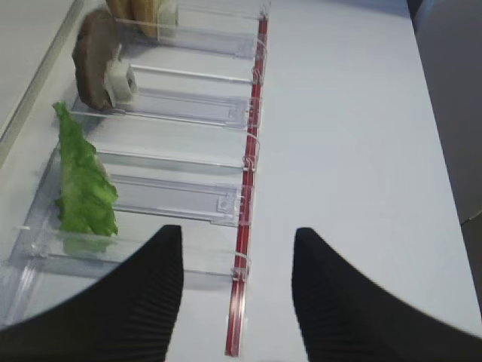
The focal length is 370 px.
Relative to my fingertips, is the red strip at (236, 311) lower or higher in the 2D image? lower
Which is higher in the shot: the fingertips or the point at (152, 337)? the fingertips
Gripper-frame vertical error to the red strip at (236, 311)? down by 0.145 m
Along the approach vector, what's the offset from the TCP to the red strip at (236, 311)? 0.128 m
